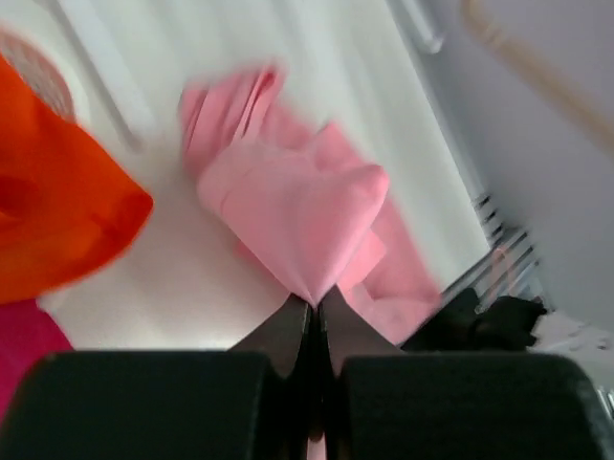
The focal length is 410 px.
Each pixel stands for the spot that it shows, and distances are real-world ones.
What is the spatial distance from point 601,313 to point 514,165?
30.7cm

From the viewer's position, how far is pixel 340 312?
10.1 cm

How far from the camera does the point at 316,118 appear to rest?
54.6 cm

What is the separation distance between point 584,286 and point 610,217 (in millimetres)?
143

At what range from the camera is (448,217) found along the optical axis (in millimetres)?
655

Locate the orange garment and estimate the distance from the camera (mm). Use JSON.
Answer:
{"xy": [44, 214], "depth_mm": 283}

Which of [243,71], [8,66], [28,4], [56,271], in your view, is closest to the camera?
[56,271]

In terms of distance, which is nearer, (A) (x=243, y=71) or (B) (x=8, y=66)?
(B) (x=8, y=66)

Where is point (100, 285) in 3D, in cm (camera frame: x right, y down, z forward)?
(-18.8, 5.0, 37.7)

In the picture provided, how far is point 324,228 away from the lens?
14.6 centimetres

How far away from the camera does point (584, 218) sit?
670mm

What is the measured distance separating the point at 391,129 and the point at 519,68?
249 millimetres

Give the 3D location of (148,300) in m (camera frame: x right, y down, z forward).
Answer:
(-0.152, 0.067, 0.396)

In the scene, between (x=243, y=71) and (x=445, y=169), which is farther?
(x=445, y=169)

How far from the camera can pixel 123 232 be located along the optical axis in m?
0.31

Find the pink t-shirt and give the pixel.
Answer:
(295, 214)

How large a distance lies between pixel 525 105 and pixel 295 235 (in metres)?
0.68

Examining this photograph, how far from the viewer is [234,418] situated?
0.104 ft

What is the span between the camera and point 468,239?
673 millimetres
